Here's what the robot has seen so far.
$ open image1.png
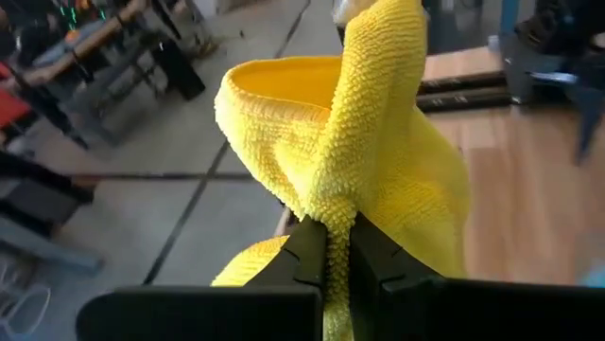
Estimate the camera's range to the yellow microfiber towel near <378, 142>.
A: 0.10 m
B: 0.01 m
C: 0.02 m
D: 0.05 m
A: 0.10 m
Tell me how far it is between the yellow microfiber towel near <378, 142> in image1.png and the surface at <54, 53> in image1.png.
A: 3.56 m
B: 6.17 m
A: 3.56 m
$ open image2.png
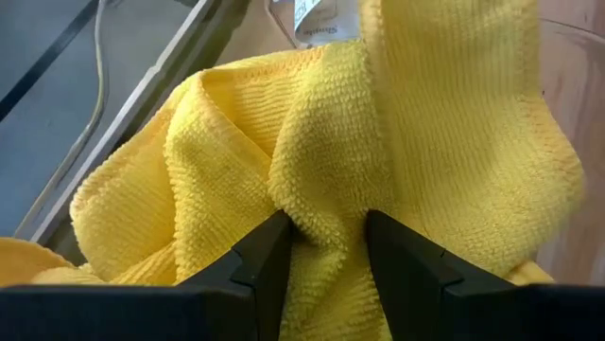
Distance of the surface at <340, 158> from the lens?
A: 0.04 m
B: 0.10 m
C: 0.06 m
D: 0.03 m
B: 0.10 m
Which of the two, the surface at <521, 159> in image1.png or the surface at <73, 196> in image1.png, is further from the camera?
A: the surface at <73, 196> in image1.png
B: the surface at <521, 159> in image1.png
A: the surface at <73, 196> in image1.png
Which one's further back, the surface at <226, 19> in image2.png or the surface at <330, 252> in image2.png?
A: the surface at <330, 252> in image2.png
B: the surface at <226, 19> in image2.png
B: the surface at <226, 19> in image2.png
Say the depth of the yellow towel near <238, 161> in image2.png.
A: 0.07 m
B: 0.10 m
B: 0.10 m
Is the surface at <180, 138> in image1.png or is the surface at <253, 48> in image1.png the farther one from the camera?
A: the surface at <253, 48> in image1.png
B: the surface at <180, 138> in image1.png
A: the surface at <253, 48> in image1.png
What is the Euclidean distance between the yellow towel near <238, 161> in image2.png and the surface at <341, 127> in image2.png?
0.04 m
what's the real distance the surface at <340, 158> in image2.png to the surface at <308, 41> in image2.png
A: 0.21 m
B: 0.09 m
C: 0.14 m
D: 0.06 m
C: 0.14 m
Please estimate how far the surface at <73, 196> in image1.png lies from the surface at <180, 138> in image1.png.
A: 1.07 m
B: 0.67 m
A: 1.07 m
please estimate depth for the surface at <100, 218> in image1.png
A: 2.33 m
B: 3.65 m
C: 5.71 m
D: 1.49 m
A: 2.33 m
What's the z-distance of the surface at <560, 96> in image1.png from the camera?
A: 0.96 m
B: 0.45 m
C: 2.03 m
B: 0.45 m
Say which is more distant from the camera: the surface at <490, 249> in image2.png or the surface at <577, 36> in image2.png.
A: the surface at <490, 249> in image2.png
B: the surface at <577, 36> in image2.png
B: the surface at <577, 36> in image2.png
